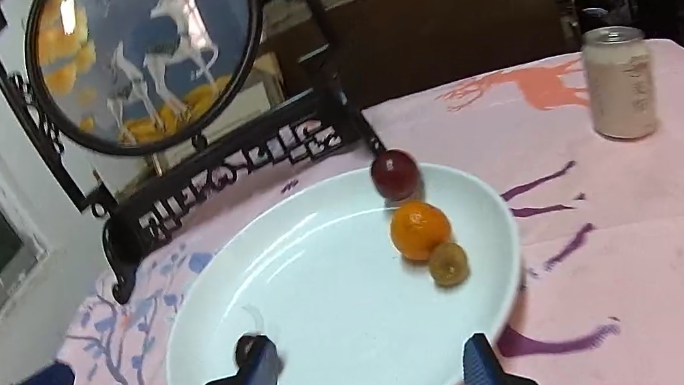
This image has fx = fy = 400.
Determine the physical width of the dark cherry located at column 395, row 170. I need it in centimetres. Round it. 4
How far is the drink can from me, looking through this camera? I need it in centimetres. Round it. 25
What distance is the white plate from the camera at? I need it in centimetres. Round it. 24
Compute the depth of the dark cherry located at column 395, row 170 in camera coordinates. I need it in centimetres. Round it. 30
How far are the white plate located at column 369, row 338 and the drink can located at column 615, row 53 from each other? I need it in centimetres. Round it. 29
